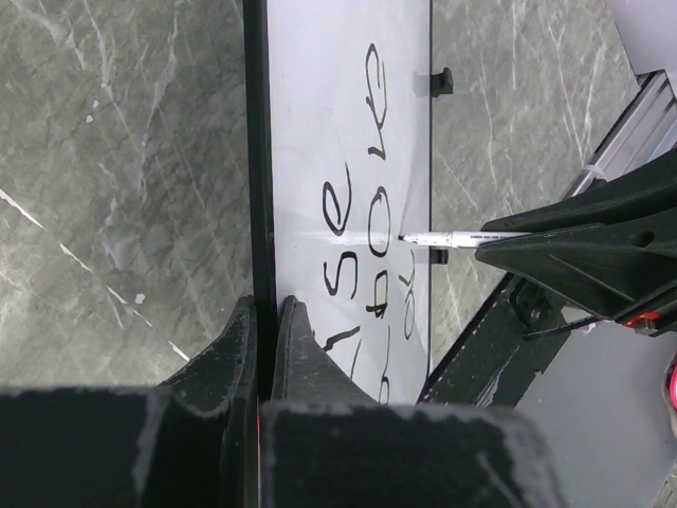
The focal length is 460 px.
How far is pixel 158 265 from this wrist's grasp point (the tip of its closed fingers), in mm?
193

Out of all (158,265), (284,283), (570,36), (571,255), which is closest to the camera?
(284,283)

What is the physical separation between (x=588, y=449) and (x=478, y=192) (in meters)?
0.39

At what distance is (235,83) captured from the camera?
327 millimetres

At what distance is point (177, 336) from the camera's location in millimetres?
319

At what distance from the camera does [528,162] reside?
50.7 cm

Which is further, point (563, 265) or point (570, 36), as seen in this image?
point (570, 36)

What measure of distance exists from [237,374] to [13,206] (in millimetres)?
255

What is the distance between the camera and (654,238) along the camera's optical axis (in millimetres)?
220

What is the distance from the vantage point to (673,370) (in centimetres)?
67.7

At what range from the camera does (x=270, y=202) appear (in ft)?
0.43

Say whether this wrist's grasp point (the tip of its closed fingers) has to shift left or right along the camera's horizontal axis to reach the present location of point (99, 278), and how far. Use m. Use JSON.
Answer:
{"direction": "left", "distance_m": 0.138}

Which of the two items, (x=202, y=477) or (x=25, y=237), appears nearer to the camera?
(x=202, y=477)

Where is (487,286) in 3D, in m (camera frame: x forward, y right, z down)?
(0.489, 0.153, 0.034)

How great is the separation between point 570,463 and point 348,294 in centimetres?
55.2

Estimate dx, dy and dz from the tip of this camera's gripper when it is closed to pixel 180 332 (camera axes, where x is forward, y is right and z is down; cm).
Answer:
(17.2, -9.4, 3.9)

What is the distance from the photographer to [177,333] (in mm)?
319

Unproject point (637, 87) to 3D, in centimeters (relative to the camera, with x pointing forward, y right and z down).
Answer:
(60.7, 37.3, -20.9)

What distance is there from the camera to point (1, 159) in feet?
0.83

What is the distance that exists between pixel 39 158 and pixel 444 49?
0.35m

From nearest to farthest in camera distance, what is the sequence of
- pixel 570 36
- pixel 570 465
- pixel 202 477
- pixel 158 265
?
pixel 202 477 < pixel 158 265 < pixel 570 36 < pixel 570 465

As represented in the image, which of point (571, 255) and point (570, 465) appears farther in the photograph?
point (570, 465)

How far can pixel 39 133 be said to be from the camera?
0.863ft

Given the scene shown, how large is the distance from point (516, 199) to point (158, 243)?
371 mm

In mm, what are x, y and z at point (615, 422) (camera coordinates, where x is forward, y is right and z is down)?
(642, 369, 226)

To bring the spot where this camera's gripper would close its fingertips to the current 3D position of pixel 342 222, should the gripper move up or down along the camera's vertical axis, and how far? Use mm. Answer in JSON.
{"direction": "up", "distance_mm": 31}
